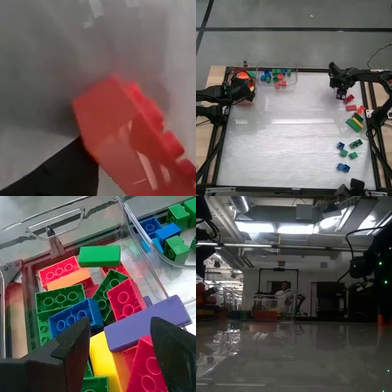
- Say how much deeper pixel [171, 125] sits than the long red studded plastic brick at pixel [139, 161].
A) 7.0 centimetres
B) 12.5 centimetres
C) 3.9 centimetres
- C
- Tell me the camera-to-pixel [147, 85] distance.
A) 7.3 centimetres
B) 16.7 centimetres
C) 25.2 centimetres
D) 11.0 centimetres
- D
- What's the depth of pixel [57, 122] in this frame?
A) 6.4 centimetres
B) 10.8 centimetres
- B
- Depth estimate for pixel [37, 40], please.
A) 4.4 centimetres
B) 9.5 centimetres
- B
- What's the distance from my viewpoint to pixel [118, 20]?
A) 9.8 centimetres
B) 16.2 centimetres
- A
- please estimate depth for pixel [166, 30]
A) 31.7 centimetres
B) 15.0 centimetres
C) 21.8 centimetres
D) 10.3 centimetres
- D
